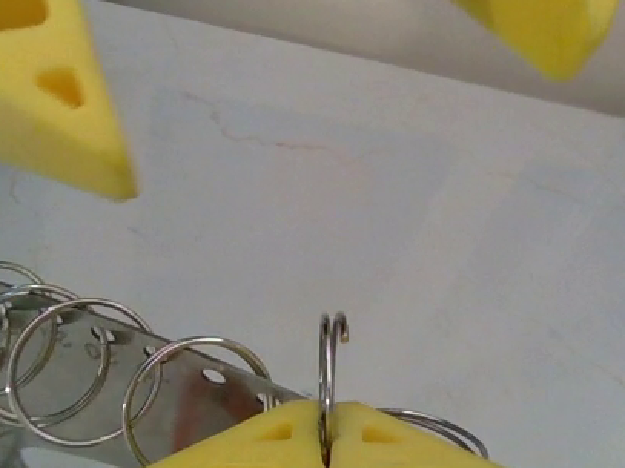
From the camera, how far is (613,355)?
1.318ft

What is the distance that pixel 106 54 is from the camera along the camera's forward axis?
1.691ft

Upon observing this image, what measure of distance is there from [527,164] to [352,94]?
18.1 cm

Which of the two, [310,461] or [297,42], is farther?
[297,42]

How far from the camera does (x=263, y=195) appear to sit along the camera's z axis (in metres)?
0.428

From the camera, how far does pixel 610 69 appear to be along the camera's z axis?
764mm

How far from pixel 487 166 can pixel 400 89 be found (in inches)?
5.21

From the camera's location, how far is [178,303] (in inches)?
13.26

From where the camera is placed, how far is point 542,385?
36.4cm

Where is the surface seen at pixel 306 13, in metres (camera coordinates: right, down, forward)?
(-0.007, -0.250, 0.675)

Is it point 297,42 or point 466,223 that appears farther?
point 297,42

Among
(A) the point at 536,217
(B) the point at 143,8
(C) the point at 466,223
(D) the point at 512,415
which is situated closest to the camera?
(D) the point at 512,415

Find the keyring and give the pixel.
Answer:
(327,373)

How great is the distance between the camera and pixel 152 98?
18.95 inches

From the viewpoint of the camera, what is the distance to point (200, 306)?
339mm

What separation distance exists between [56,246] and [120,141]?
0.285 meters

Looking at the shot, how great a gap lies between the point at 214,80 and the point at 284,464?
0.494 meters

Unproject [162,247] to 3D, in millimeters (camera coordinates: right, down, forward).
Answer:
(-90, 8, 364)
